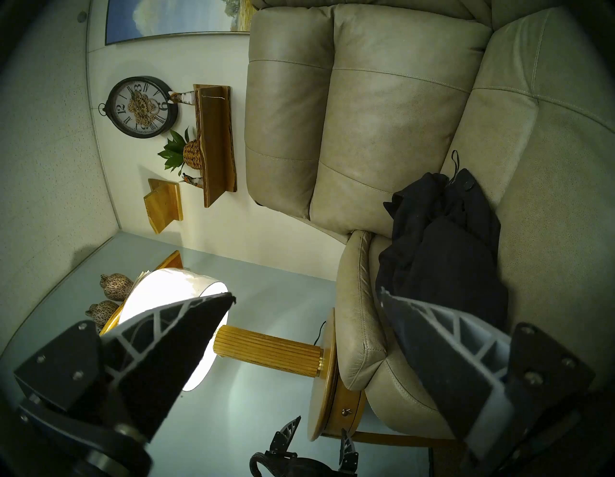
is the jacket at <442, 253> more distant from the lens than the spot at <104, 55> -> No
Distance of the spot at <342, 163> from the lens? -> Roughly 26.7 inches
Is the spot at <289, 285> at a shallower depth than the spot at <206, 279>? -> No
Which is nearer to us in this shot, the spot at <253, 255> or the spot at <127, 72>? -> The spot at <127, 72>
